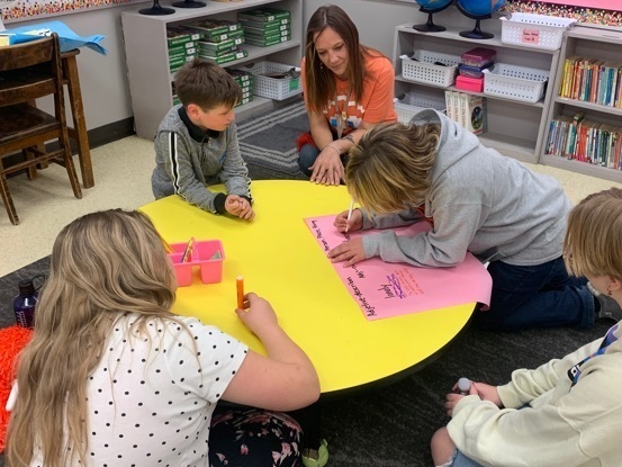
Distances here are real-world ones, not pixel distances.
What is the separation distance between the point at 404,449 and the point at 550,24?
8.32 feet

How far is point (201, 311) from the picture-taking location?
1.49 meters

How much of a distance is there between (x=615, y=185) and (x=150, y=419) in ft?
9.84

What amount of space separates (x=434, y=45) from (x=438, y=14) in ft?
0.62

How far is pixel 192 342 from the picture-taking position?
109 cm

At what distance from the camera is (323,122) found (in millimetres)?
2737

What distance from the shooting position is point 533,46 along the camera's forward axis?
3292 mm

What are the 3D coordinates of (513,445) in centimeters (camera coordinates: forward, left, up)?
(124, -42, -43)

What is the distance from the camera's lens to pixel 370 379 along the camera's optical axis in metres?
1.28

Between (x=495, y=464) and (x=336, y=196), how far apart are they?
1060 millimetres

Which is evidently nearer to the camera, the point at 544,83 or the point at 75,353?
the point at 75,353

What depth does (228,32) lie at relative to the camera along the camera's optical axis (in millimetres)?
3986

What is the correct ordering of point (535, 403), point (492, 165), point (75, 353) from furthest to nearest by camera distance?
point (492, 165) → point (535, 403) → point (75, 353)

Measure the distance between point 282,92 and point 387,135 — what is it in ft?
9.69

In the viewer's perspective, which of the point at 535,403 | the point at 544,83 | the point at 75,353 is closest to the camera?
the point at 75,353

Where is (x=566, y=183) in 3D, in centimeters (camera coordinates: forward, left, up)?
(332, -140, 27)

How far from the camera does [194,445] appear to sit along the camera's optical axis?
1200 millimetres

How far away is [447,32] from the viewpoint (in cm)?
374

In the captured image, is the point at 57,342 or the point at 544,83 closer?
the point at 57,342

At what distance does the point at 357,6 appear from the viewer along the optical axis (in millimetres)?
4235

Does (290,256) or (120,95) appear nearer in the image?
(290,256)

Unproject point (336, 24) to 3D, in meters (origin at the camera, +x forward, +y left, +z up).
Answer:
(2.35, -0.10, 0.79)

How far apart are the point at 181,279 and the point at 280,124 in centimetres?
269
